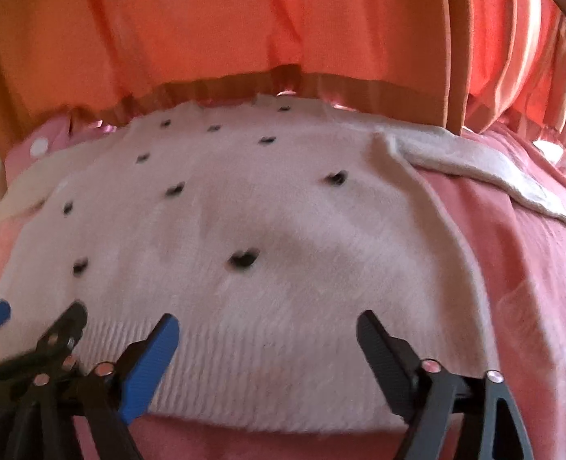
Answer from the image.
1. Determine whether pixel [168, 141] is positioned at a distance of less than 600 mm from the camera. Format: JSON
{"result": true}
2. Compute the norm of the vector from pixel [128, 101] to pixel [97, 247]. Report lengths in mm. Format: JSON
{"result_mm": 413}
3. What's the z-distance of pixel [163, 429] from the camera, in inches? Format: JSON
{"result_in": 3.8}
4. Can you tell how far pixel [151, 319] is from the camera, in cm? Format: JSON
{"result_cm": 14.5}
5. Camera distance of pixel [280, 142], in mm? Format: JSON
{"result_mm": 296}
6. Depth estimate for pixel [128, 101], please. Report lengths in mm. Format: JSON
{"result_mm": 424}
